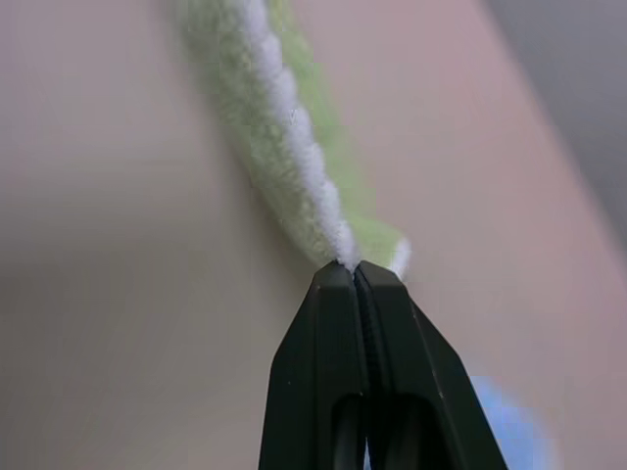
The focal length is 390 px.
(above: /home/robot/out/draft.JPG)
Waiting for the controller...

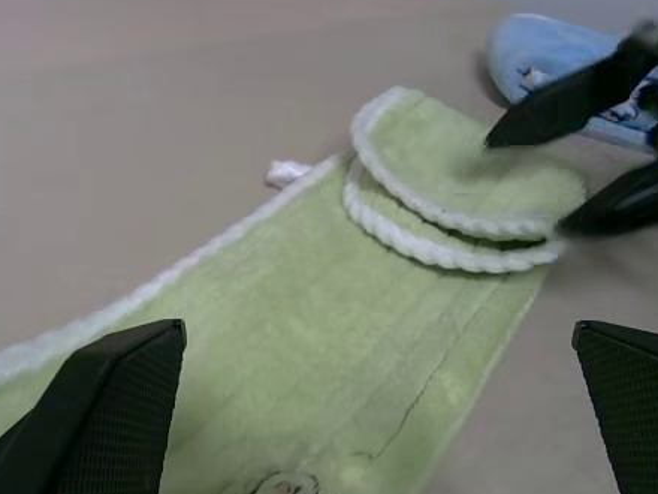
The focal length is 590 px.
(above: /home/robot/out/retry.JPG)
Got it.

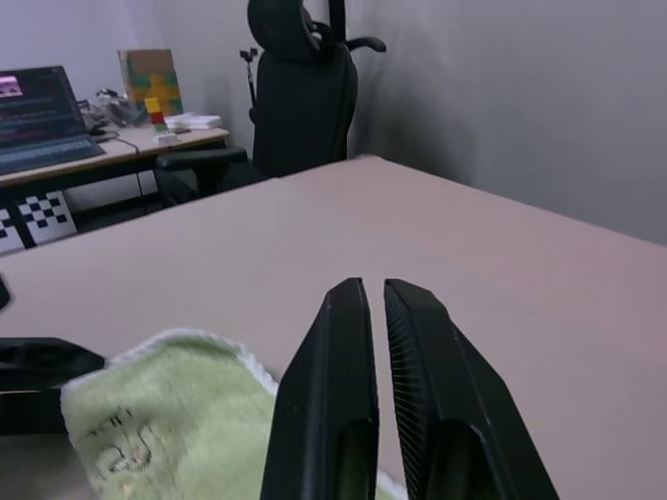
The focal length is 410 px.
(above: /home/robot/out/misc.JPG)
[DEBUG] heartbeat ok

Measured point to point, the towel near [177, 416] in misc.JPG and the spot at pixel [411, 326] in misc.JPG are 0.224 meters apart.
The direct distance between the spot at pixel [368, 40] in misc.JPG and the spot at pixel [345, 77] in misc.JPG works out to 0.128 meters.
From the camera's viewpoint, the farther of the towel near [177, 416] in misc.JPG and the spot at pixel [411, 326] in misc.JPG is the towel near [177, 416] in misc.JPG.
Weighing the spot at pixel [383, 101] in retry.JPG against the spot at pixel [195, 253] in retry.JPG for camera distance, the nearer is the spot at pixel [195, 253] in retry.JPG.
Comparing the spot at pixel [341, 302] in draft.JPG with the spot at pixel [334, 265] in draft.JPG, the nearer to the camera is the spot at pixel [341, 302] in draft.JPG.
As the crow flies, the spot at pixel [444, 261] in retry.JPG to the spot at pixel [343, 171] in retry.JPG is 0.076 meters.
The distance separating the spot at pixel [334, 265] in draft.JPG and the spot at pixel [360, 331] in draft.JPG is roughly 0.026 meters.
